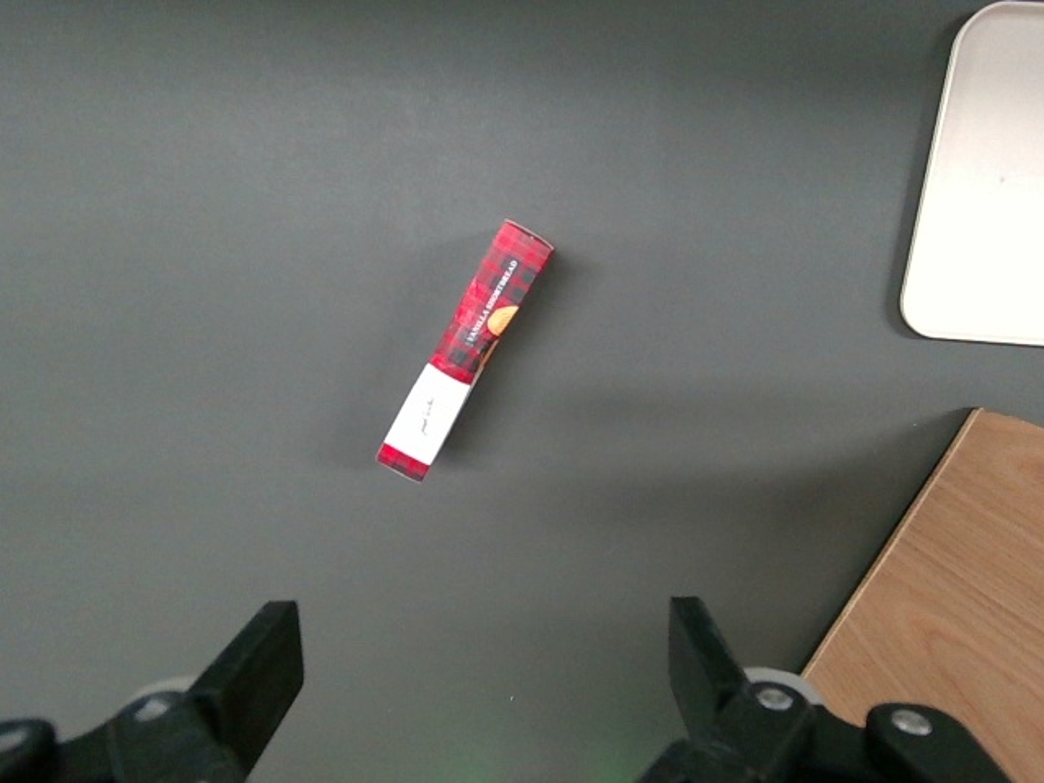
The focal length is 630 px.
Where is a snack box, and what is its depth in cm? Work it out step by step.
Position in the image: (467, 349)
Endpoints: (399, 471), (531, 231)
Apparent size = √((531 − 399)² + (471 − 231)²) = 274 px
True size ≈ 21.5 cm
Distance = focal length × true size ÷ apparent size = 630 × 21.5 ÷ 274 = 49.4 cm
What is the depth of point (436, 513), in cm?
58.8
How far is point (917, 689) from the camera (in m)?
0.52
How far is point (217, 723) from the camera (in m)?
0.10
